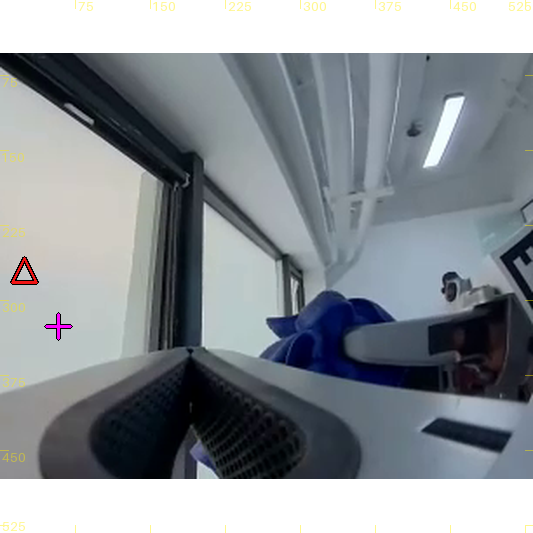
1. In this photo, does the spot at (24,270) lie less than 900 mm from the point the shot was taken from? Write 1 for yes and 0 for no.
1
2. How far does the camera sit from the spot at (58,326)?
Roughly 448 mm from the viewpoint.
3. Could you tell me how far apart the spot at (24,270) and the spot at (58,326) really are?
I'd say 144 mm.
